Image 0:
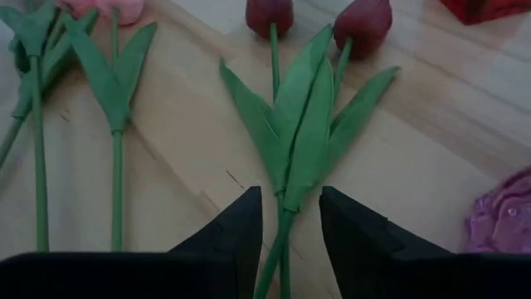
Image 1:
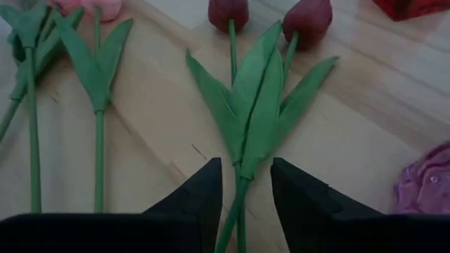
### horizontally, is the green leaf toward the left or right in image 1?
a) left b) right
b

